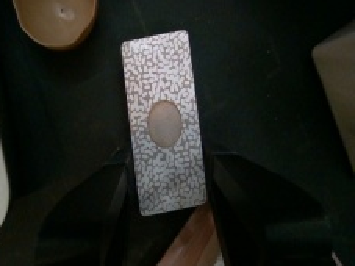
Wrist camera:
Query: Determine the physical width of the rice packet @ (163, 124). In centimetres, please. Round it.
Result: About 3 cm, judging by the image.
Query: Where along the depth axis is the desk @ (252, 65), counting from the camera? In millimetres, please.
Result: I'd say 156 mm.
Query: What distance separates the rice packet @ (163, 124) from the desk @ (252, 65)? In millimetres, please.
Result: 72 mm
